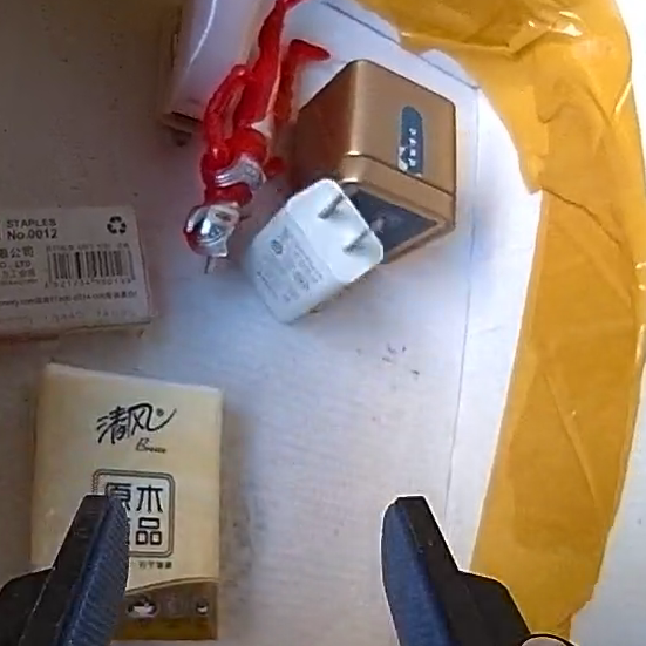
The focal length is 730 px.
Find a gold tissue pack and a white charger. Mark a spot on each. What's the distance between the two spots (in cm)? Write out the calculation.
Gold tissue pack: at (129, 455), depth: about 19.1 cm
White charger: at (317, 250), depth: about 21.6 cm
Offset in the image plane: about 7.8 cm
Depth offset = 21.6 - 19.1 = 2.5 cm
Distance = sqrt(offset in the image plane^2 + depth offset^2) = sqrt(7.8^2 + 2.5^2) = 8.2 cm
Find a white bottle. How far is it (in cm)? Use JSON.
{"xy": [217, 33], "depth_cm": 22.5}
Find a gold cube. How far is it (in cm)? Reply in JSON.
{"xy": [381, 156], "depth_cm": 22.8}
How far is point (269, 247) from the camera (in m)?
0.231
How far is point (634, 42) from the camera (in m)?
0.234
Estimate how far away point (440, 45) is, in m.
0.308
